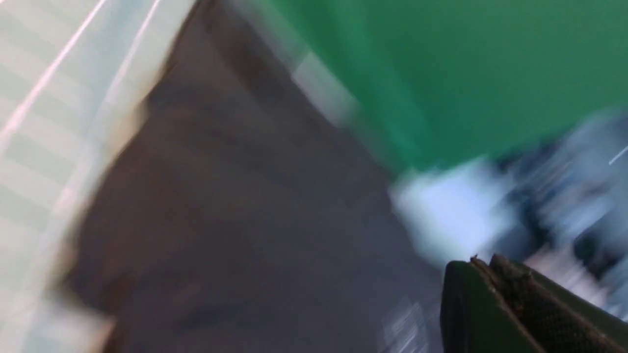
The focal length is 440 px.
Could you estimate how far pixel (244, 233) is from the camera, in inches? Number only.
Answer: 15.6
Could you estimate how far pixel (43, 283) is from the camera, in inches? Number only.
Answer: 10.1
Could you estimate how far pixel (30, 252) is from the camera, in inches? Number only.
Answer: 10.1
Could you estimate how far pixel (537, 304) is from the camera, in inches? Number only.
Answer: 3.7
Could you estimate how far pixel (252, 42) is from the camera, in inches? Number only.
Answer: 20.8
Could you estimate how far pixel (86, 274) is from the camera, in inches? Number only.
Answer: 10.9
